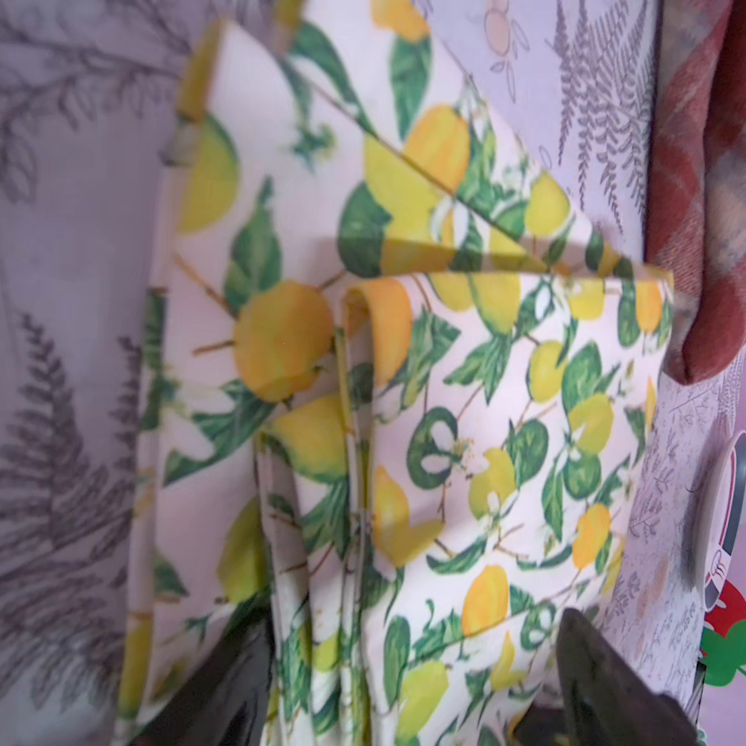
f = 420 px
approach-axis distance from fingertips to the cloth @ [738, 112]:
7 inches
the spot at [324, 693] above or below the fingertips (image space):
below
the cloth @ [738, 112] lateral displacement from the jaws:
right: 7 inches
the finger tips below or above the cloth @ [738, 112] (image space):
below
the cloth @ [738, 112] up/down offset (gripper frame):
up: 4 inches
